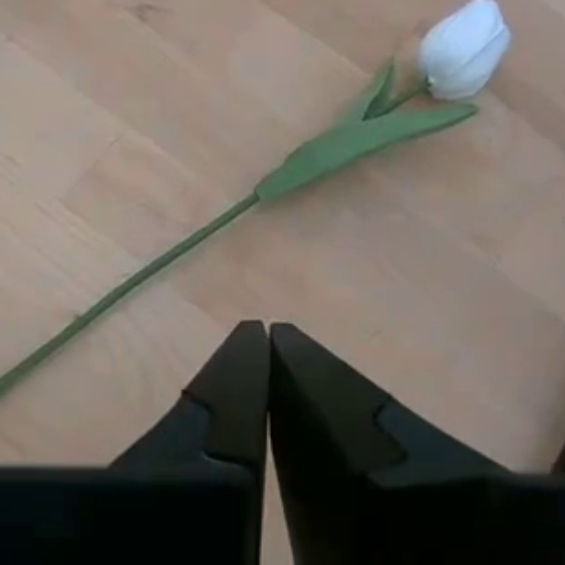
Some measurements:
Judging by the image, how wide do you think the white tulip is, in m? Maybe 0.041 m.
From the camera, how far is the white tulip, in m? Its depth is about 0.259 m.
